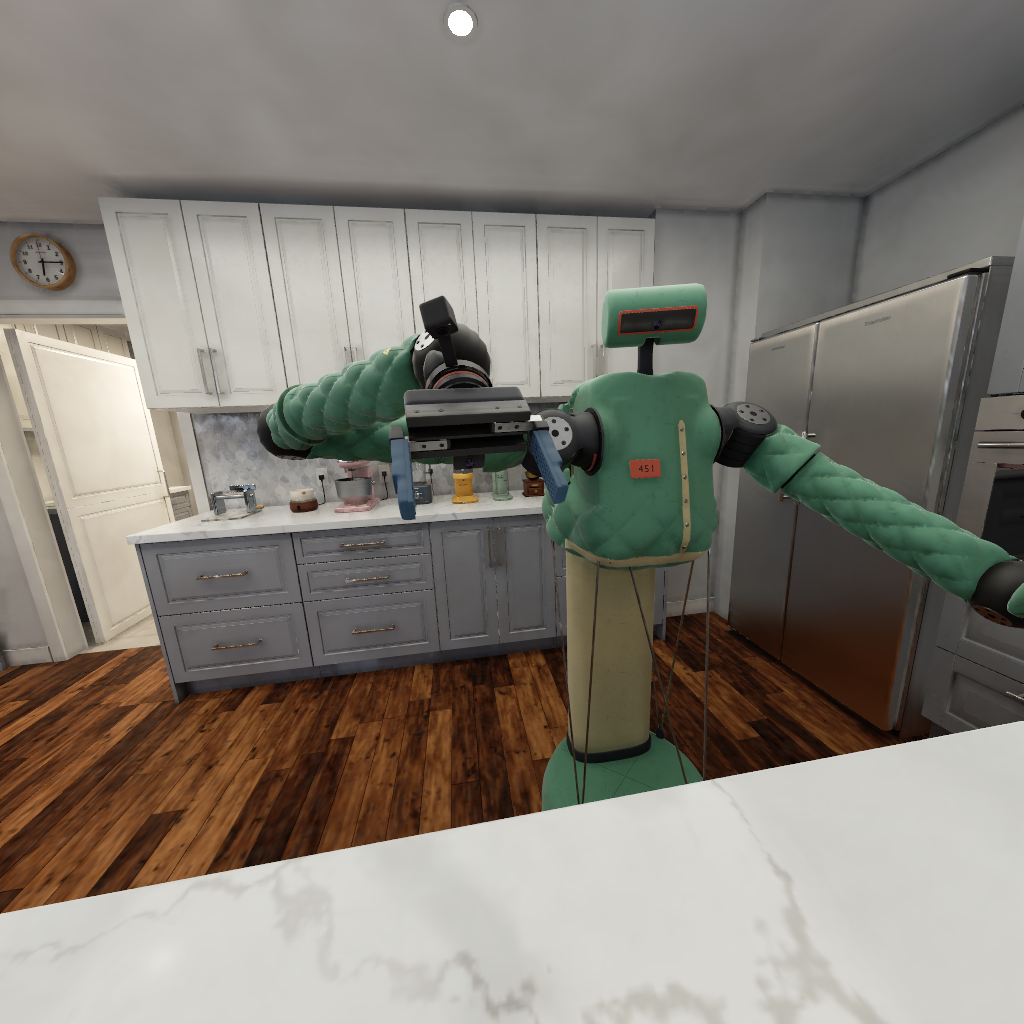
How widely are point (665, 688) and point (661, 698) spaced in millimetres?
85

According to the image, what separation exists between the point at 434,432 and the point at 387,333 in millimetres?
1933

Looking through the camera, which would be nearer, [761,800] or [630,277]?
[761,800]

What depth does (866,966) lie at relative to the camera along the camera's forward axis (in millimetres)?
255

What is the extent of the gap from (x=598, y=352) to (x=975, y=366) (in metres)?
1.451

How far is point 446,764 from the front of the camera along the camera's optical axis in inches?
59.29

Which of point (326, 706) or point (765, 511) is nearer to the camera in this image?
point (326, 706)

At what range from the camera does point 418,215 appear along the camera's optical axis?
74.04 inches

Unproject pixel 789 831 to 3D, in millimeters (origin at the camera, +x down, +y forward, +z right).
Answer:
(294, 342, 255)

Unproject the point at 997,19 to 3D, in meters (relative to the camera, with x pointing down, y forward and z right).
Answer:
(-1.543, 1.166, 1.521)

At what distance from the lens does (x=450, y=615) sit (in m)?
2.077

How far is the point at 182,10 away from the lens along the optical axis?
104.6 centimetres

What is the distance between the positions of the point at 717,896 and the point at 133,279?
9.246 feet

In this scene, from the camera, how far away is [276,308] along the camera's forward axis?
186.6 cm

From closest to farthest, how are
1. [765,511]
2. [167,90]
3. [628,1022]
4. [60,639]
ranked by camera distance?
[628,1022], [167,90], [765,511], [60,639]

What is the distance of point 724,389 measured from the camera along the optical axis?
7.717 feet

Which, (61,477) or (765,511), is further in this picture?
(61,477)

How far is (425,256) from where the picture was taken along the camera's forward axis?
1922 mm

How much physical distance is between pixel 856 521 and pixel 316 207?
8.098 ft

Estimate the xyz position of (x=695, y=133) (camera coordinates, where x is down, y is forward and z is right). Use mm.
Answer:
(-1592, 1566, 772)

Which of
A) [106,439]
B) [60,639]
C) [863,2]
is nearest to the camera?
[863,2]

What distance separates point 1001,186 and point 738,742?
8.465 feet

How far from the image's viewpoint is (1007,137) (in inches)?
60.55
